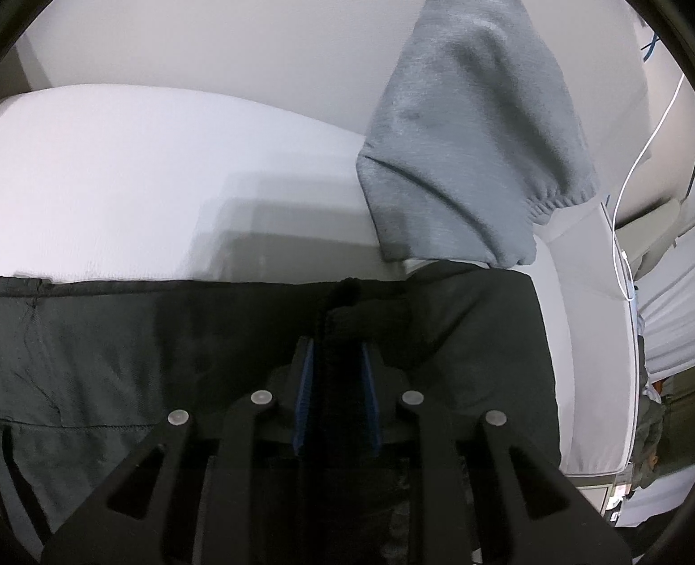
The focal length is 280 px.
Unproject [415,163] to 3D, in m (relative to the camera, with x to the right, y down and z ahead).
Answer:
(0.051, -0.088, 0.188)

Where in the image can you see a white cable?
(643, 151)

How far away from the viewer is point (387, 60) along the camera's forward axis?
0.165 metres

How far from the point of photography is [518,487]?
0.137ft

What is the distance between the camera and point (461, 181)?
0.194m

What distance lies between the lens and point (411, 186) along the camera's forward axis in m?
0.197

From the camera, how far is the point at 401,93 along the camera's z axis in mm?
161

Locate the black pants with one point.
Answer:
(121, 341)

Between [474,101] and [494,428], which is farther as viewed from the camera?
[474,101]

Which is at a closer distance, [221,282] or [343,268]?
[221,282]

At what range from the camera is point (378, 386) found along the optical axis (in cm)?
8.5

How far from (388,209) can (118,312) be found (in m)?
0.178

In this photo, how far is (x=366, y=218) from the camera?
195mm

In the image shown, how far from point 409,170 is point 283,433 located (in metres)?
0.187

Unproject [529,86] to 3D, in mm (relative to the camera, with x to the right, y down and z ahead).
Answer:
(131, -138, 126)

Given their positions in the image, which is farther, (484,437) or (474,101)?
(474,101)

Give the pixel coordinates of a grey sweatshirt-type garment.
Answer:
(470,148)

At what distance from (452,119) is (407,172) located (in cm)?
5.8

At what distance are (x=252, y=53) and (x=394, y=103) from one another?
4.62 inches

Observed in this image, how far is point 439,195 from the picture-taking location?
0.197 metres
